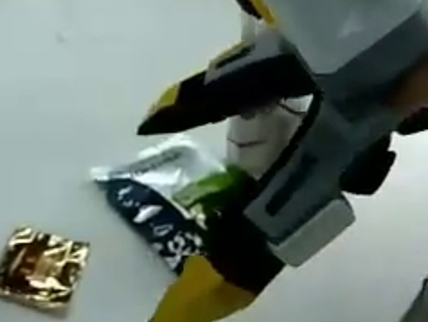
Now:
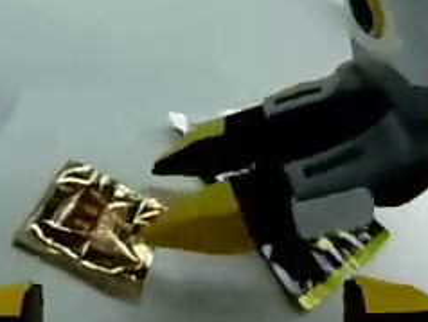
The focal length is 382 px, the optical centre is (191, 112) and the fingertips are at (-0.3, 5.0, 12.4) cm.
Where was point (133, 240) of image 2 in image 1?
[64, 274]
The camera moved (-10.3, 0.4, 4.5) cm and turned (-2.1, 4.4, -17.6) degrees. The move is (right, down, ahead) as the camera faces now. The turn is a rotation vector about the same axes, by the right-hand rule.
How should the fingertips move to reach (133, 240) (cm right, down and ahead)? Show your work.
Match in image 1: (64, 274)
Lens distortion: too large to triangulate
Depth by eye ≈ 18.2 cm
Right of the camera ≈ -2.9 cm
Down from the camera ≈ 6.4 cm
Offset = (right, down, depth) - fingertips = (-2.9, 6.4, 18.2) - (-0.3, 5.0, 12.4) = (-2.6, 1.4, 5.8) cm
Between the fingers? no
